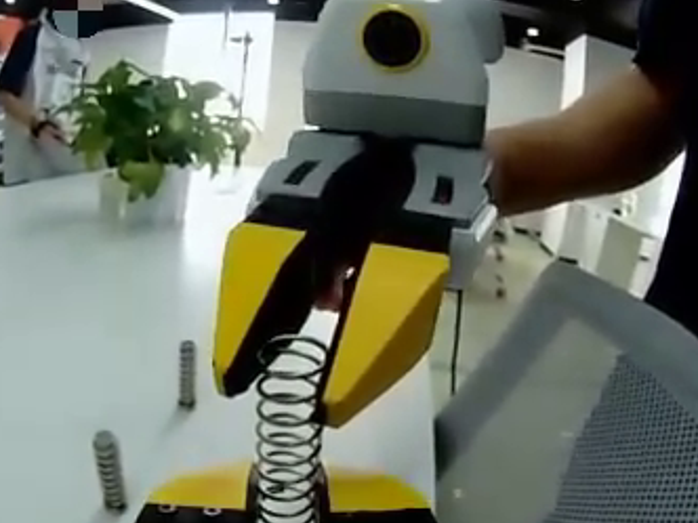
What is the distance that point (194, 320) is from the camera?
1.547 feet

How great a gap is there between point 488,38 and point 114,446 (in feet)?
0.892

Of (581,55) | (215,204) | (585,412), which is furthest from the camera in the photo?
(581,55)

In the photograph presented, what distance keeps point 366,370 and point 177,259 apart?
2.081 feet

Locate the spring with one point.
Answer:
(291,431)

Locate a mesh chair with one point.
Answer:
(640, 513)

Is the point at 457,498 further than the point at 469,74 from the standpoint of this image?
Yes

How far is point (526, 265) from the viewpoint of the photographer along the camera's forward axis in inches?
171.92

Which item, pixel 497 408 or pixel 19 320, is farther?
pixel 19 320

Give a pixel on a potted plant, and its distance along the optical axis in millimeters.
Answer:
(146,122), 731 millimeters

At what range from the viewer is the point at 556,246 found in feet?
15.232

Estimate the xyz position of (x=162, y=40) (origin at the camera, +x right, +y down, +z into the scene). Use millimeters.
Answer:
(-2306, -2836, 4807)

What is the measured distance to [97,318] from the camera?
0.433 m

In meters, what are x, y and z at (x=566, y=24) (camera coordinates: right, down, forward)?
(2.644, -2.738, 4.241)

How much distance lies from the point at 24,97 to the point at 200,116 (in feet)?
2.852

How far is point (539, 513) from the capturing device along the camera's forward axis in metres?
0.223

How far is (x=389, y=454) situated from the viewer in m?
0.309

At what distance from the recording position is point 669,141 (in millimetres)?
292

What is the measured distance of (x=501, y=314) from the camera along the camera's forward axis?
2984 mm

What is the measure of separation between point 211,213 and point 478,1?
92.8cm
